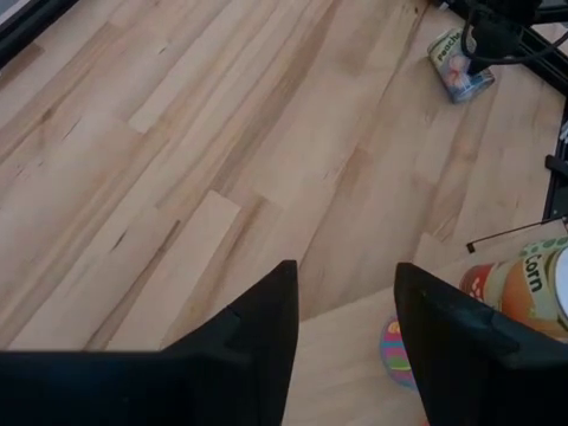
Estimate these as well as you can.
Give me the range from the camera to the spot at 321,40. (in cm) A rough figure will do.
58 centimetres.
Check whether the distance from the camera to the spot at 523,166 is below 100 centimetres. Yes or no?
Yes.
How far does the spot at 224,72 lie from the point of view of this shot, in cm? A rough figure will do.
51 centimetres.
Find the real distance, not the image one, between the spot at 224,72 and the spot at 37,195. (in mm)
261 millimetres.
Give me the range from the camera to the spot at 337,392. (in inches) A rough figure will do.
11 inches.
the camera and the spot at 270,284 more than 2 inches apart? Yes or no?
Yes.
